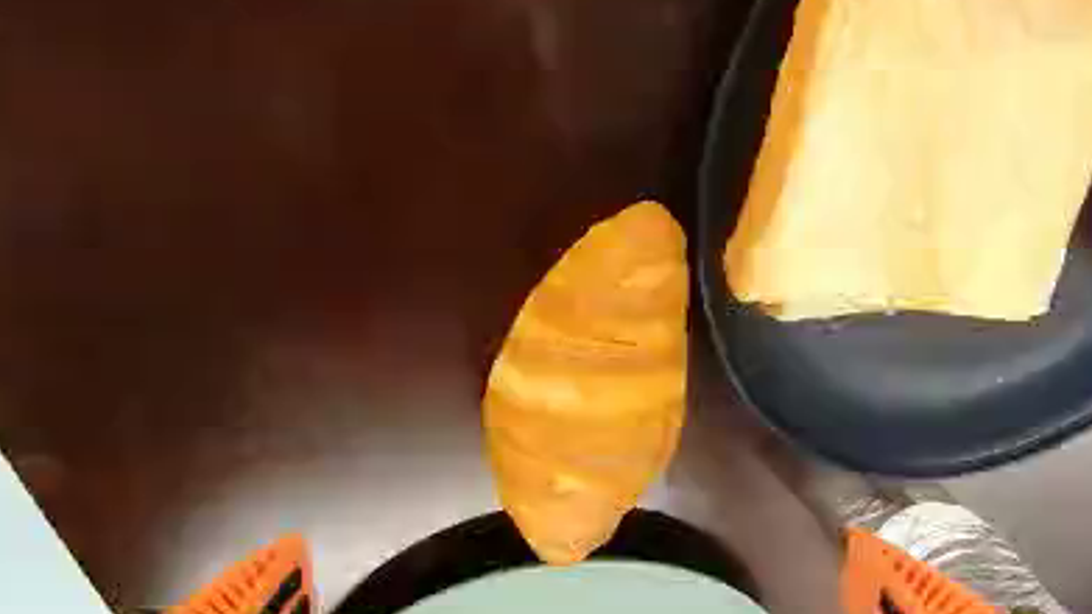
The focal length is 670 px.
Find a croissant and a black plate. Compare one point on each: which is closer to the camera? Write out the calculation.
Croissant: at (587, 372), depth ≈ 20.9 cm
Black plate: at (897, 394), depth ≈ 27.9 cm
Comparison: 20.9 < 27.9
Closer: croissant
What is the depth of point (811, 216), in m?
0.196
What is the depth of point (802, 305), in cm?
23.0
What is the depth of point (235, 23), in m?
0.178
